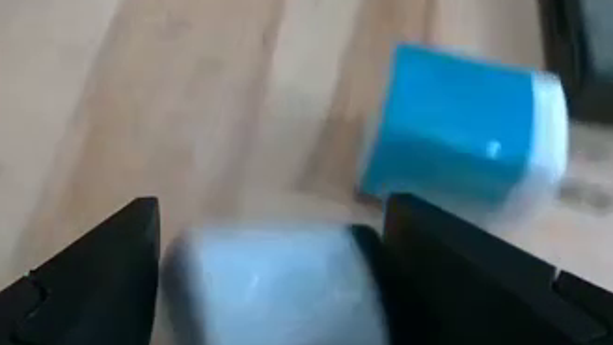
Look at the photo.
[request] In the gripper frame, how far must I translate up or down so I'm aligned with the white block at pixel column 280, row 327?
[reply] 0.2 centimetres down.
[request] Current distance from fingertips to the blue-and-white block at pixel column 466, row 135?
[reply] 3.8 centimetres.
[request] what's the side-to-side gap from the fingers to the white block at pixel column 280, row 327
[reply] 0.4 centimetres to the left.
